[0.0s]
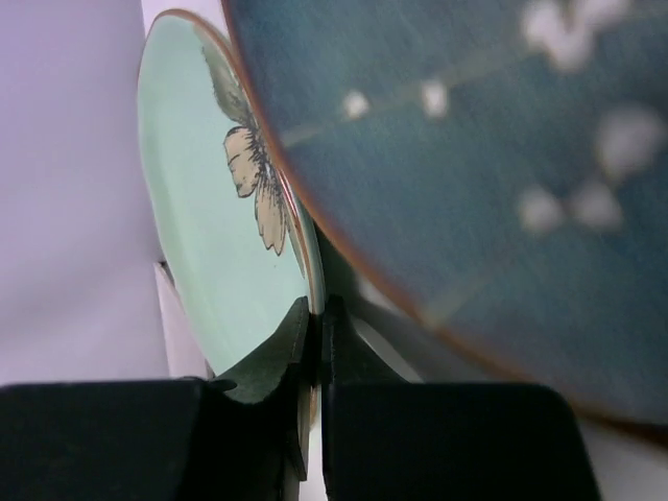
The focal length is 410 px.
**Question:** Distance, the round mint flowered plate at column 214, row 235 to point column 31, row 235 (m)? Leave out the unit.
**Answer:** 0.305

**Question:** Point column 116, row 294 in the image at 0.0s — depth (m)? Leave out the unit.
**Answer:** 0.497

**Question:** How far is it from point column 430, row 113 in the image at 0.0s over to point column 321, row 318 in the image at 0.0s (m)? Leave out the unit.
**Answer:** 0.065

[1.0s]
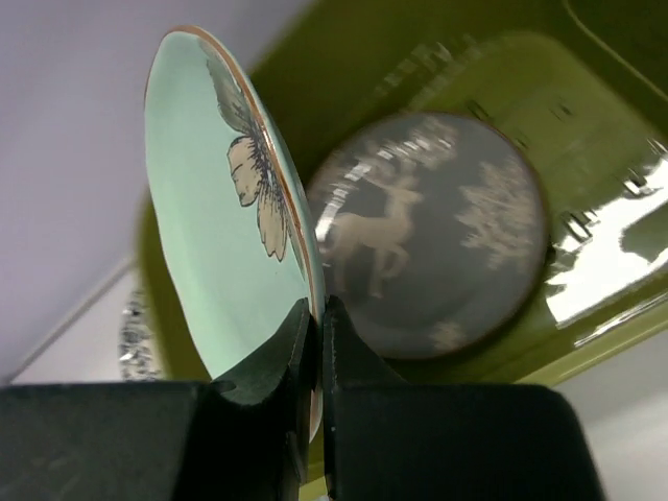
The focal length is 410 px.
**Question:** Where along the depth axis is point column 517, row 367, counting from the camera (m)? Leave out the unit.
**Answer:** 0.306

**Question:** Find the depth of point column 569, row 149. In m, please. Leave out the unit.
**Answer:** 0.317

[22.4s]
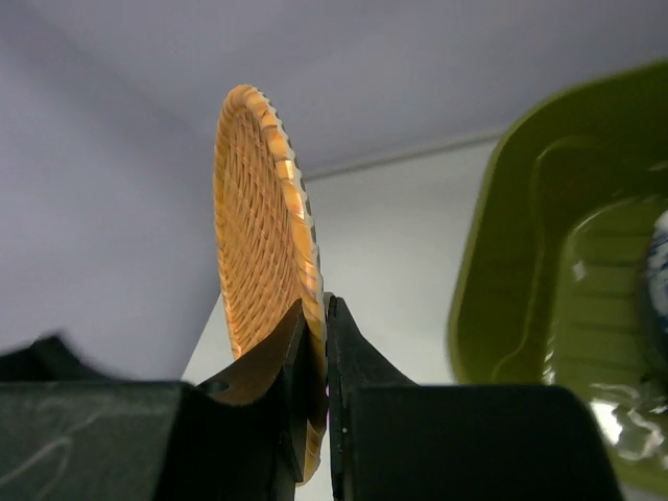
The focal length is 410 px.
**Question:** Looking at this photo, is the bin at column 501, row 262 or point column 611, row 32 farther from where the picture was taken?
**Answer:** point column 611, row 32

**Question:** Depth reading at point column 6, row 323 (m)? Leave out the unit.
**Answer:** 0.714

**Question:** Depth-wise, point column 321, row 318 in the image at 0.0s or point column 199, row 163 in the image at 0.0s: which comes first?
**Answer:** point column 321, row 318 in the image at 0.0s

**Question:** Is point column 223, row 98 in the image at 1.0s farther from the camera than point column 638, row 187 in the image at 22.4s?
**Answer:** no

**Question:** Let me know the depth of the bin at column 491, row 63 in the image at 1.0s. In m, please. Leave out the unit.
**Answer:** 0.357

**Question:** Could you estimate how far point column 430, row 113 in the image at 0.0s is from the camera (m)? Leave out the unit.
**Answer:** 0.092

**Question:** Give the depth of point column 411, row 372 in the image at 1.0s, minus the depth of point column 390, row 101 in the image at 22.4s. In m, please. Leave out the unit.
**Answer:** -0.271

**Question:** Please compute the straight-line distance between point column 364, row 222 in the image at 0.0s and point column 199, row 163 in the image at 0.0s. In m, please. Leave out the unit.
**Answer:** 0.132

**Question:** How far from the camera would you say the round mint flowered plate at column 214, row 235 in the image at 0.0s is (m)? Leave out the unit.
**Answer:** 0.227

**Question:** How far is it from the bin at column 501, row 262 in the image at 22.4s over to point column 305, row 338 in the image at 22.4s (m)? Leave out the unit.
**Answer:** 0.302

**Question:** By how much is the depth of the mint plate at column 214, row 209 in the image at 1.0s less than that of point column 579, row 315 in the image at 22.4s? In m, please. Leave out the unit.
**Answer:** 0.159

